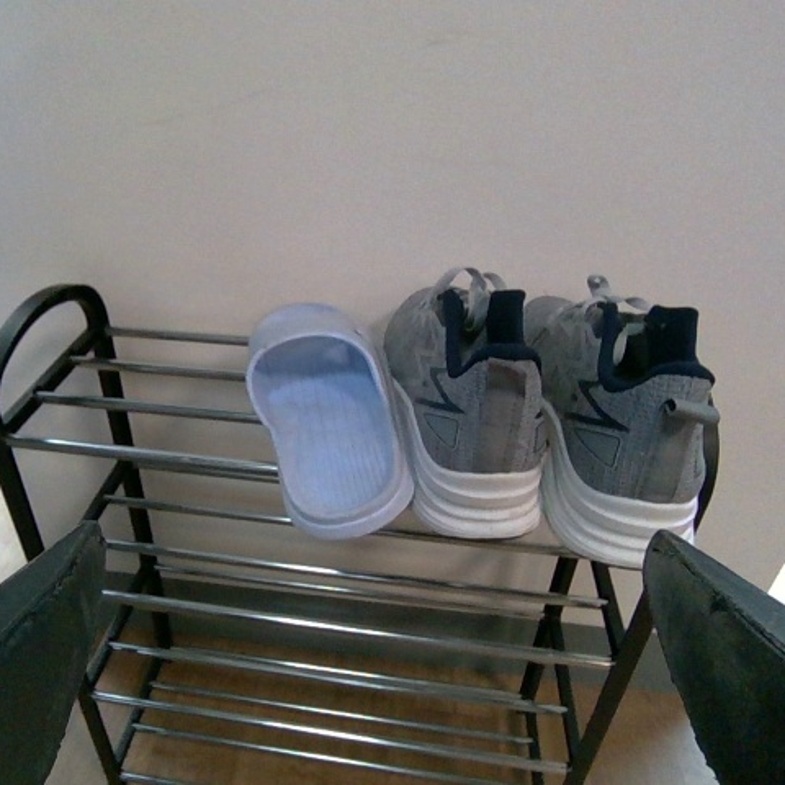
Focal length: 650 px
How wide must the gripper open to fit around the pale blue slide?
8 cm
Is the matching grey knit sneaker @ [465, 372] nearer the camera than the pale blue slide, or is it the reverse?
the matching grey knit sneaker
